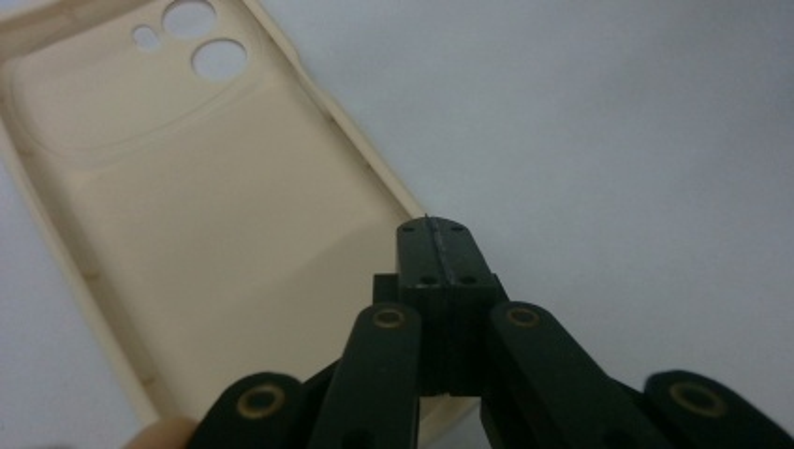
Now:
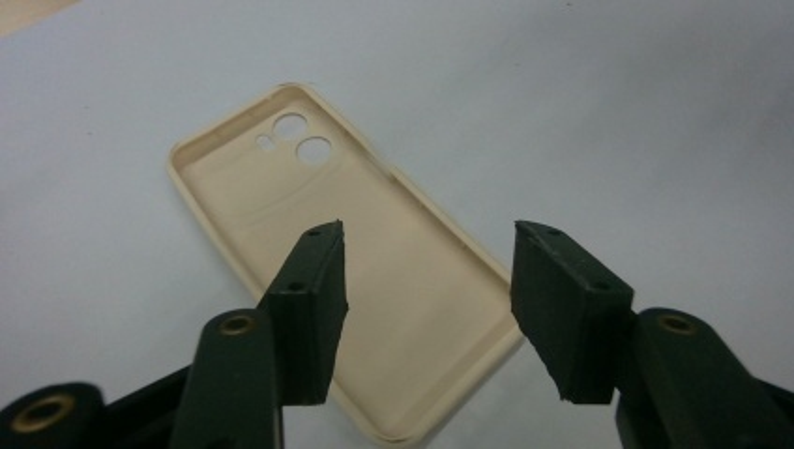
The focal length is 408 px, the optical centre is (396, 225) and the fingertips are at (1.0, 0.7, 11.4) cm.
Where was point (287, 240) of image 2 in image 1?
[152, 195]
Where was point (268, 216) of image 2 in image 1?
[131, 152]
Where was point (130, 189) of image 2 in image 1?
out of view
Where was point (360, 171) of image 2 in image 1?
[284, 97]
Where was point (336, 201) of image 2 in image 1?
[241, 137]
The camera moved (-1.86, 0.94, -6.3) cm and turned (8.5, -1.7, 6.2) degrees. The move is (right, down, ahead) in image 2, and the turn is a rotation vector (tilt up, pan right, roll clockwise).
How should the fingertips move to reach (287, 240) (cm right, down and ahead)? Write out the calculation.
Match in image 1: (152, 195)
Lens distortion: small
With the camera's turn undone = (152, 195) rotated by (-8.5, 1.7, -6.2) degrees = (168, 281)
Disparity in x = 168 − 287 = -119 px
Pixels from centre = 168 − 396 = -228 px
Depth = (focal length × move right − pixels from centre × move ahead) ÷ disparity = (408 × (-1.86) − (-228) × (-6.3)) ÷ (-119) = (-758.88 − 1436.4) ÷ (-119) = -2195.28 ÷ (-119) = 18.4 cm
Right of the camera = (x − centre x) × depth ÷ focal length = (287 − 396) × 18.4 ÷ 408 = -4.9 cm
Down from the camera = (y − centre y) × depth ÷ focal length = (240 − 225) × 18.4 ÷ 408 = 0.7 cm
Offset = (right, down, depth) − fingertips = (-4.9, 0.7, 18.4) − (1.0, 0.7, 11.4) = (-5.9, 0.0, 7.0) cm
Between the fingers? no
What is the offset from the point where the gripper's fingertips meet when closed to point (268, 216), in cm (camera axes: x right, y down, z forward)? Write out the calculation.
Match in image 1: (131, 152)
Lens distortion: small
With the camera's turn undone = (131, 152) rotated by (-8.5, 1.7, -6.2) degrees = (148, 241)
Disparity in x = 148 − 268 = -120 px
Pixels from centre = 148 − 396 = -248 px
Depth = (focal length × move right − pixels from centre × move ahead) ÷ disparity = (408 × (-1.86) − (-248) × (-6.3)) ÷ (-120) = (-758.88 − 1562.4) ÷ (-120) = -2321.28 ÷ (-120) = 19.3 cm
Right of the camera = (x − centre x) × depth ÷ focal length = (268 − 396) × 19.3 ÷ 408 = -6.1 cm
Down from the camera = (y − centre y) × depth ÷ focal length = (216 − 225) × 19.3 ÷ 408 = -0.4 cm
Offset = (right, down, depth) − fingertips = (-6.1, -0.4, 19.3) − (1.0, 0.7, 11.4) = (-7.1, -1.1, 7.9) cm
Between the fingers? no
